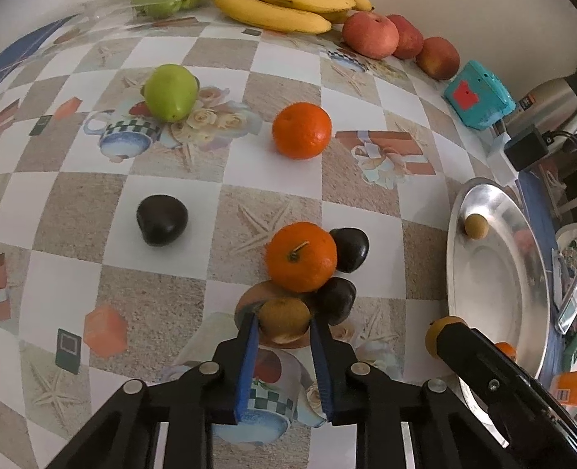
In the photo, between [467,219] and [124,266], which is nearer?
[124,266]

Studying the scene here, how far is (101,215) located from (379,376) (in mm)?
171

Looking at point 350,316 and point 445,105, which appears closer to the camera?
point 350,316

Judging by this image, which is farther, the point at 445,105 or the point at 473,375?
the point at 445,105

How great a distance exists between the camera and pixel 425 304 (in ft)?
0.544

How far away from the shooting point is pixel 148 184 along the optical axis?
14.4cm

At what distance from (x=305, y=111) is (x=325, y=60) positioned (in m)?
0.143

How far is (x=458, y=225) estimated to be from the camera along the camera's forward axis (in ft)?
0.645

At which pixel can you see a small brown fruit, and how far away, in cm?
[284, 316], 12.0 cm

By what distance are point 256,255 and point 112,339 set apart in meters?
0.099

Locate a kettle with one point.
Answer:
(555, 98)

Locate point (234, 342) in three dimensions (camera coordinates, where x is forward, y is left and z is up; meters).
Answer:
(0.093, 0.021, -0.043)

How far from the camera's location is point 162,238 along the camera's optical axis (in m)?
0.120

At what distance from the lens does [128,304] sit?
0.386 feet

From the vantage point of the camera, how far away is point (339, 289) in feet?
0.422

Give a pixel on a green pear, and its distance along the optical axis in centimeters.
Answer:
[171, 91], 13.6 centimeters

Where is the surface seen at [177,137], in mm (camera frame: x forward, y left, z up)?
(160, 78, 70)

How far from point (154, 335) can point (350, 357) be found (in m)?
0.101

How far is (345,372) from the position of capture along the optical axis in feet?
0.248

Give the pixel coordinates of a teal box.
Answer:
(477,99)

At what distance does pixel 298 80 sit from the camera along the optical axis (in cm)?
20.6
